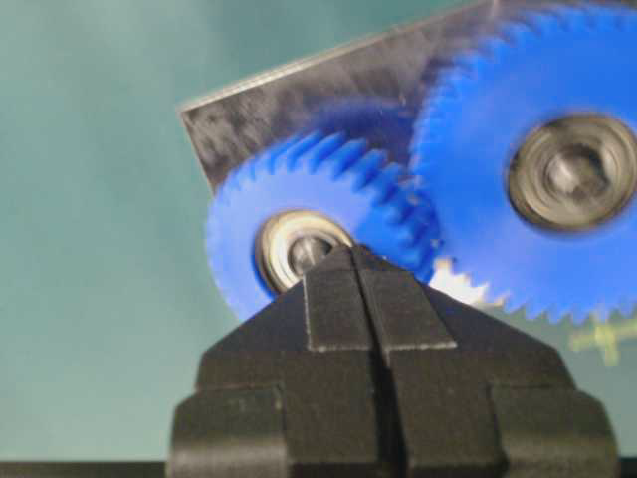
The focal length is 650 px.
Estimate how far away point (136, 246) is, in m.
0.267
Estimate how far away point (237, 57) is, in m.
0.229
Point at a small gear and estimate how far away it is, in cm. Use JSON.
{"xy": [319, 191], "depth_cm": 16.1}
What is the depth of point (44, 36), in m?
0.238
